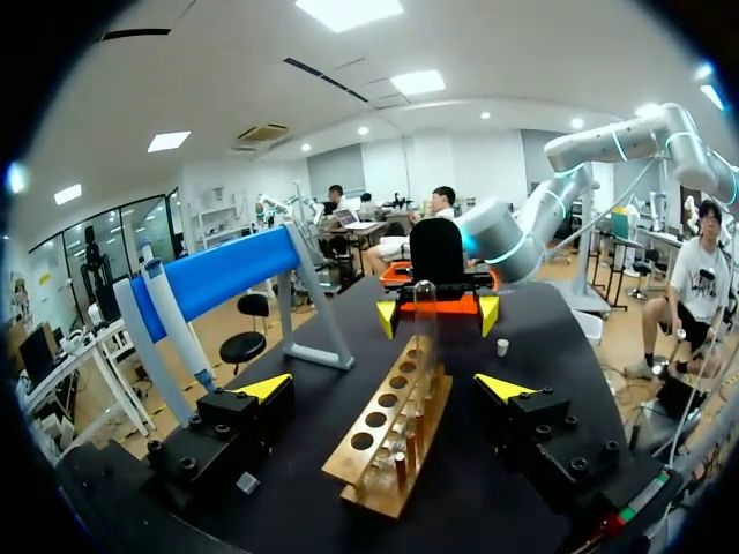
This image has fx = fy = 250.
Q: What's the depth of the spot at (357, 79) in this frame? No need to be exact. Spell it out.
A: seven feet
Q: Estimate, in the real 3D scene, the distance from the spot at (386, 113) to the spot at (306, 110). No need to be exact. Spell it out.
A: four feet
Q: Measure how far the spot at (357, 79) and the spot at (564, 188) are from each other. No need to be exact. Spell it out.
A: ten feet
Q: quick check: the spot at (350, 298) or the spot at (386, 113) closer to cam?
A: the spot at (350, 298)
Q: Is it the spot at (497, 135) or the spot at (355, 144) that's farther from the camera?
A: the spot at (355, 144)
